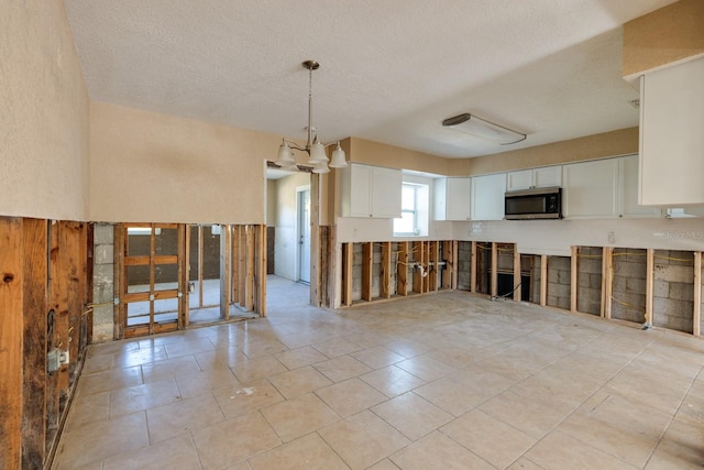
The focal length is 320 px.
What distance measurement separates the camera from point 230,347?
3.50 metres

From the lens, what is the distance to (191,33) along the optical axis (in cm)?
232

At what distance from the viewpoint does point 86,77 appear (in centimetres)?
299

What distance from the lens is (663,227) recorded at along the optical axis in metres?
4.18

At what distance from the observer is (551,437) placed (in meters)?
2.03

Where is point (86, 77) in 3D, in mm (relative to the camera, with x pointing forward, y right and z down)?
(2994, -2471, -1463)

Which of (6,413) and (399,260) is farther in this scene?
(399,260)

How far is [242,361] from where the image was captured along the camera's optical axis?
314 centimetres

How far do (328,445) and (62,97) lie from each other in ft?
8.97

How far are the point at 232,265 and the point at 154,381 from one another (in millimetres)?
2358

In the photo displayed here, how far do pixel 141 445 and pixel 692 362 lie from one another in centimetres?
485

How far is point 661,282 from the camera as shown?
4.28 m

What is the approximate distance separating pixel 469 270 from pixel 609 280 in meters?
2.37

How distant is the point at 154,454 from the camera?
6.12 ft

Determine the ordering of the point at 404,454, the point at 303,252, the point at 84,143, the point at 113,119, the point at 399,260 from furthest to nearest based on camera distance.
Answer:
the point at 303,252 → the point at 399,260 → the point at 113,119 → the point at 84,143 → the point at 404,454

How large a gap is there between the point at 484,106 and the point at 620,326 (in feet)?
11.6

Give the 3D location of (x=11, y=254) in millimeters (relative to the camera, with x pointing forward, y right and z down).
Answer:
(1358, -1437, 84)

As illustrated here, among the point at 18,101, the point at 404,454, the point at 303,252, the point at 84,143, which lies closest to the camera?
the point at 18,101

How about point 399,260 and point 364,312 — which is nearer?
point 364,312

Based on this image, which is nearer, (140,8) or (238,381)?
(140,8)

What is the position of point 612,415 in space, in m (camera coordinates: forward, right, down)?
(2.29, 1.85, 1.28)

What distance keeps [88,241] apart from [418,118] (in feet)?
13.4

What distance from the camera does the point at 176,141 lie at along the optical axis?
4059mm
